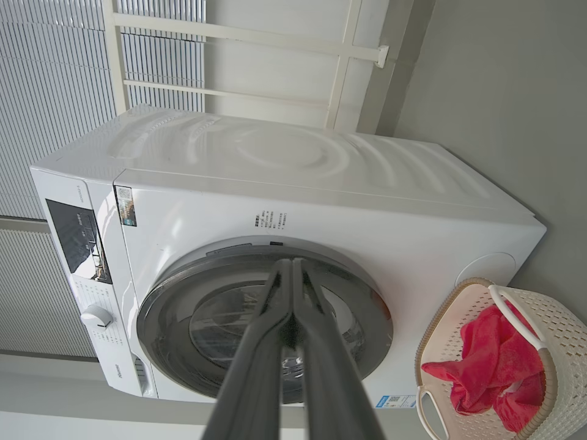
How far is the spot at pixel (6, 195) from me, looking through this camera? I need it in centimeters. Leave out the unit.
132.2

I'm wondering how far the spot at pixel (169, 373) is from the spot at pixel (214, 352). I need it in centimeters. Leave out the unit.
9.5

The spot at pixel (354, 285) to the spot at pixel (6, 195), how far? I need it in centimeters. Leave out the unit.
171.7

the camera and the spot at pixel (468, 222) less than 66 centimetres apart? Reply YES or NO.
YES

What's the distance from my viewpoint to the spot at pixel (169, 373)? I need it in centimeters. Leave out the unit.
58.5

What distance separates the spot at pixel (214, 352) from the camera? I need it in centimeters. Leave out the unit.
60.9

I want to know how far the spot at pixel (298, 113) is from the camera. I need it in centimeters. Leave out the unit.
120.4

